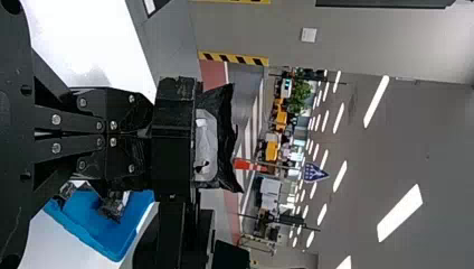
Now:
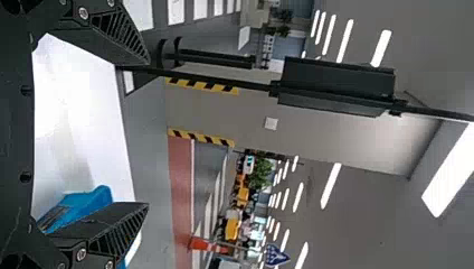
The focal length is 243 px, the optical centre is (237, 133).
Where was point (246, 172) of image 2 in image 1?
[284, 95]
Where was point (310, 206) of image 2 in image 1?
[352, 126]
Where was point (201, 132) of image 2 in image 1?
[232, 53]
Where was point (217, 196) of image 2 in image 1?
[255, 120]
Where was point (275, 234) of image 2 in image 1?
[314, 155]
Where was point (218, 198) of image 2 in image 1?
[257, 123]
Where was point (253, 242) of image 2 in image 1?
[293, 163]
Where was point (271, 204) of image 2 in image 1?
[310, 127]
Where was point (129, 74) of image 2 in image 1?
out of view
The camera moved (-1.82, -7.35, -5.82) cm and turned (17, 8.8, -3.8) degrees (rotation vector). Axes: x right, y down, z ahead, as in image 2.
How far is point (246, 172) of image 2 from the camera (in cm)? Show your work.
Same point in image 1: (284, 95)
Lens distortion: small
Corrected for the turn = (284, 95) rotated by (-17, -8.8, 3.8) degrees = (246, 170)
Shift in y = 170 - 172 = -2 px, too small to triangulate
Depth by eye ≈ 898.1 cm
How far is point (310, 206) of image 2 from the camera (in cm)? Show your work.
Same point in image 1: (352, 126)
Lens distortion: small
Corrected for the turn = (352, 126) rotated by (-17, -8.8, 3.8) degrees = (310, 204)
Shift in y = 204 - 206 = -2 px, too small to triangulate
Depth by eye ≈ 600.0 cm
